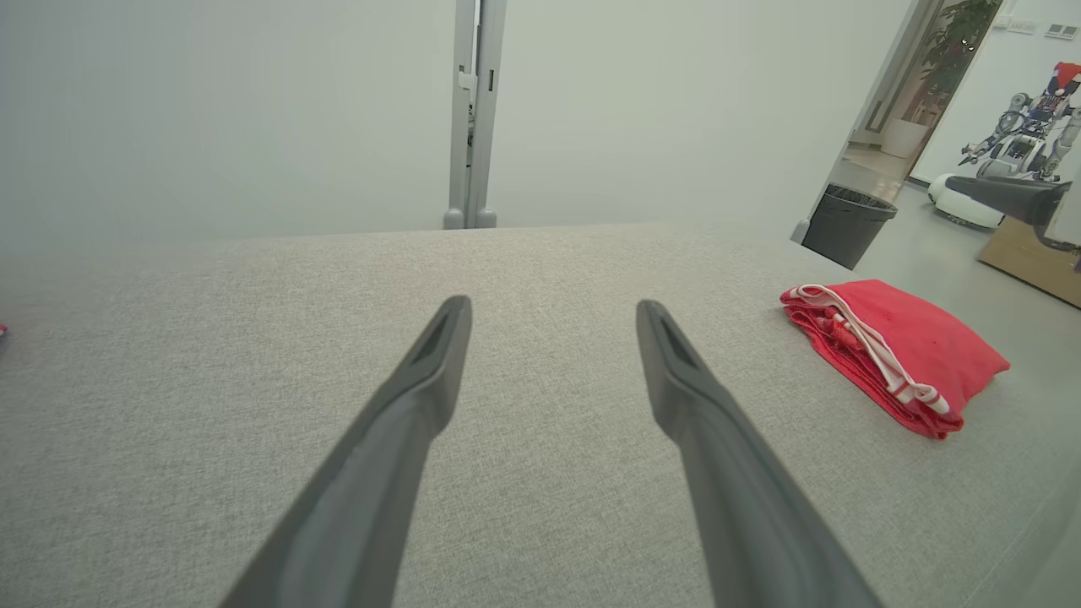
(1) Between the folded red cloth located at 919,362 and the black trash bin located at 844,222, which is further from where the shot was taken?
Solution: the black trash bin
